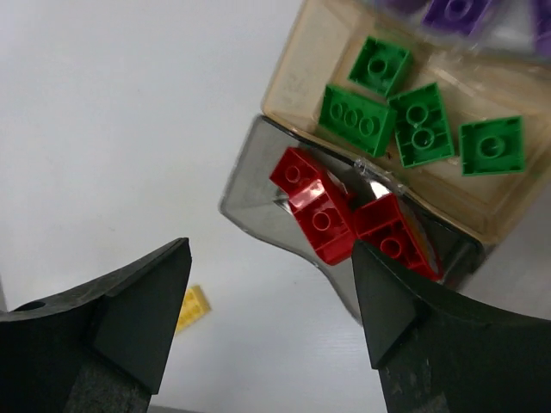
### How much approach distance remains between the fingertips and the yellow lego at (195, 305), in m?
0.068 meters

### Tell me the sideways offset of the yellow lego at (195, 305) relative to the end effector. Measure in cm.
8.9 centimeters left

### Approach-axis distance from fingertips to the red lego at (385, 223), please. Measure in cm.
4.7 centimeters

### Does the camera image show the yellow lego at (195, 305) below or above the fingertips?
Below

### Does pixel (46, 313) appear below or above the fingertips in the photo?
Below

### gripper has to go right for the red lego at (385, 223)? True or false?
True

